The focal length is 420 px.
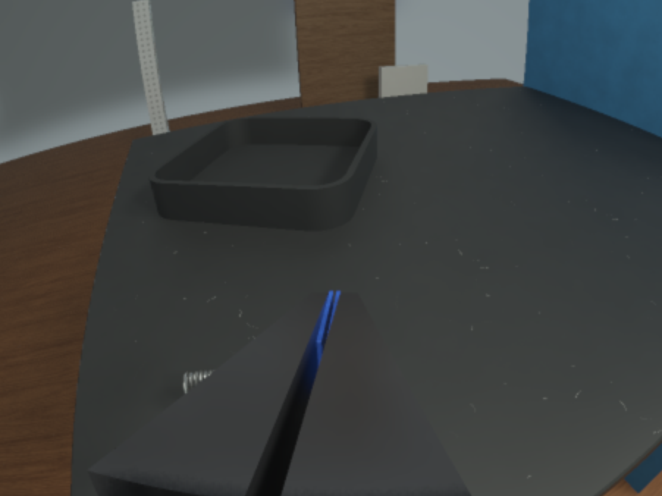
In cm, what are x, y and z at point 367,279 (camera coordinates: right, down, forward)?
(3.1, 2.7, 35.9)

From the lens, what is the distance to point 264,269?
38.1cm

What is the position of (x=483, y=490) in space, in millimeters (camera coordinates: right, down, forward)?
(80, 134, 193)

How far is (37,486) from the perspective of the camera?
3.267ft

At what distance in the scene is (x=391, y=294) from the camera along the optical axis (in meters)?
0.341

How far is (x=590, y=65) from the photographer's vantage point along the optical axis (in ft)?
2.598

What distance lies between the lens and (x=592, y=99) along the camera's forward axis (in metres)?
0.822

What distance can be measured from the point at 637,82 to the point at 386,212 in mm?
711

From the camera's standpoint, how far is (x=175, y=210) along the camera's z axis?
462mm

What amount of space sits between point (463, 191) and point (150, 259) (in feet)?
1.195

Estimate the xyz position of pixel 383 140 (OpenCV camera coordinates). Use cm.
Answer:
(8.4, -17.3, 65.7)

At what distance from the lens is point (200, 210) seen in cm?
45.3

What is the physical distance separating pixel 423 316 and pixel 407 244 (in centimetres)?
10.2

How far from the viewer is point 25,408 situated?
1256 mm

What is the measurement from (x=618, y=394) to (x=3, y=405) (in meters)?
1.903

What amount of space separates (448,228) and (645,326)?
218mm

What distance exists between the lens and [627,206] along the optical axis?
43.7cm
